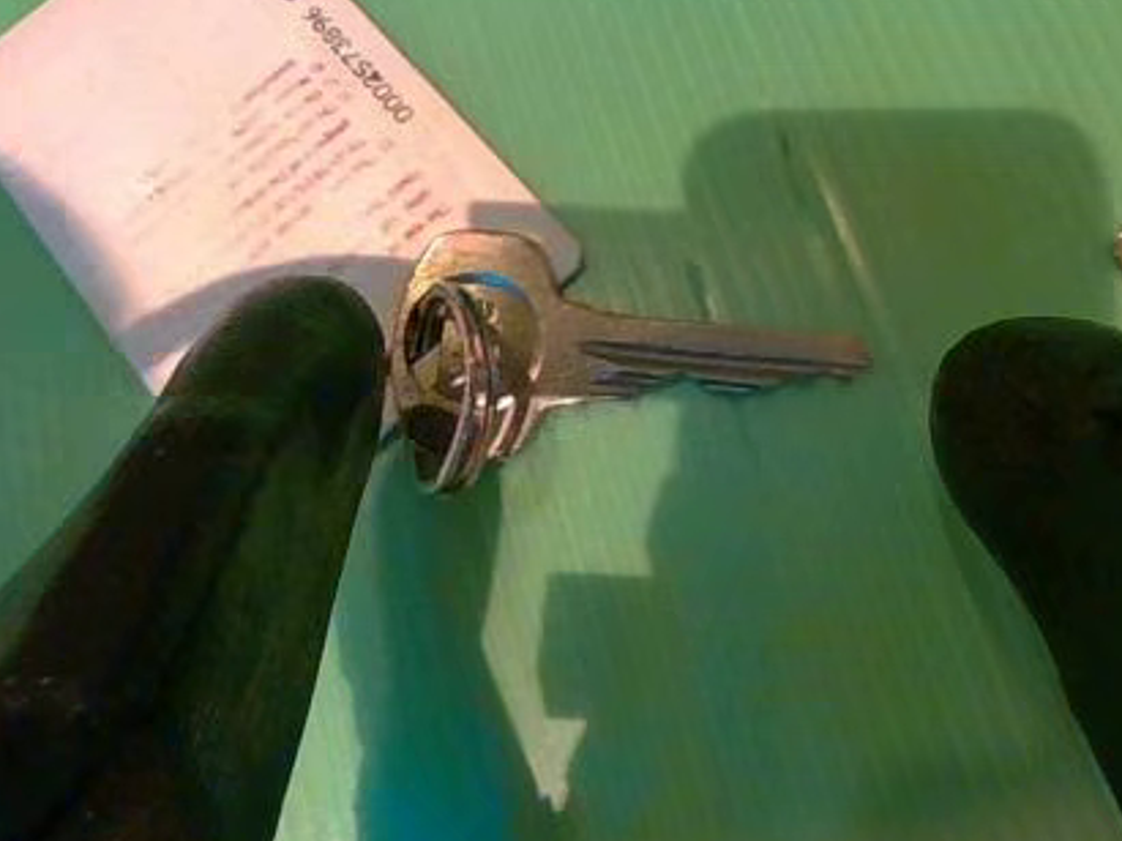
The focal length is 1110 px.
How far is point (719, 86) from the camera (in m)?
0.126
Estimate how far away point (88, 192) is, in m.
0.129
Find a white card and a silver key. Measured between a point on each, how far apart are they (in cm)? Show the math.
White card: at (203, 129), depth ≈ 13.0 cm
Silver key: at (490, 350), depth ≈ 11.1 cm
Gap in the image plane ≈ 4.3 cm
Depth gap = 13.0 - 11.1 = 1.9 cm
Distance = sqrt(gap in the image plane^2 + depth gap^2) = sqrt(4.3^2 + 1.9^2) = 4.7 cm
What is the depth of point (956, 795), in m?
0.099
